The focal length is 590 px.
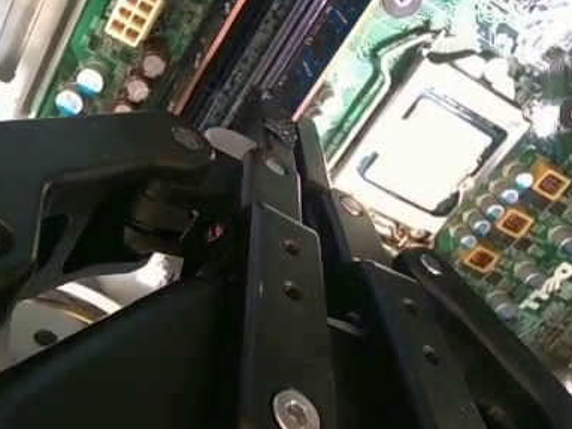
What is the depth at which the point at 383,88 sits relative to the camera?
0.19m

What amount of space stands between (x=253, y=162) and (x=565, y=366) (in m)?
0.21

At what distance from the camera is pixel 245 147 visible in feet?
0.44

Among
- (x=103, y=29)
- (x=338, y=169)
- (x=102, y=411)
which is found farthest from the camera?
(x=338, y=169)

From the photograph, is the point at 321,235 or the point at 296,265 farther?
the point at 321,235

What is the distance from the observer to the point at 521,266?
234 mm

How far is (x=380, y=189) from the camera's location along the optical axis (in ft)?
0.67

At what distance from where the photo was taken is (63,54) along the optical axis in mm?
173

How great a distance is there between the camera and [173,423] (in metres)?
0.07

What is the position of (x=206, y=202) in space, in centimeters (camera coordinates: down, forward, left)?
(-0.2, 11.0, 1.5)

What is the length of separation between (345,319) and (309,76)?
87 millimetres

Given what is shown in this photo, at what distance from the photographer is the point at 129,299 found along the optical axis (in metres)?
0.23

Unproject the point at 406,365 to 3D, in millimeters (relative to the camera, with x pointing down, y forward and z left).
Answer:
(20, 82, -16)

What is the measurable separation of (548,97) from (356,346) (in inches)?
5.59

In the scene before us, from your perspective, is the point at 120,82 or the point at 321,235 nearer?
the point at 321,235

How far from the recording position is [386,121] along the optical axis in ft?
0.63

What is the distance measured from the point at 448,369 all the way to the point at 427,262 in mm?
37

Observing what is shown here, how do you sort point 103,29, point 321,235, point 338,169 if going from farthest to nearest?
point 338,169
point 103,29
point 321,235

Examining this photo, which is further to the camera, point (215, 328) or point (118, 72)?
point (118, 72)

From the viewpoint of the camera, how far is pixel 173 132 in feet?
0.37

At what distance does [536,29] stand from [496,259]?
8.4cm

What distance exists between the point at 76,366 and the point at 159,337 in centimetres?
1.2

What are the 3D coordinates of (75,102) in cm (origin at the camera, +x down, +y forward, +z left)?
(-3.3, 17.1, 6.3)
